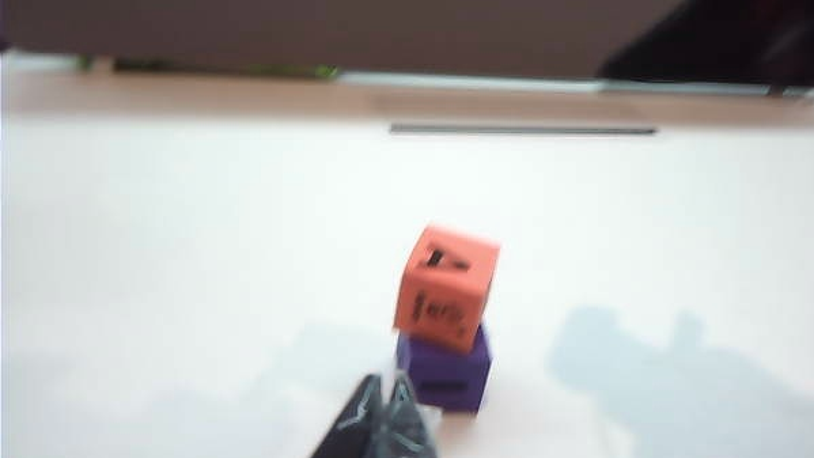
left or right the orange block located at (451,265)	right
lateral correction for the purple block located at (449,378) (m; use signs: + is right)	0.01
depth of the orange block located at (451,265) (m)	0.37
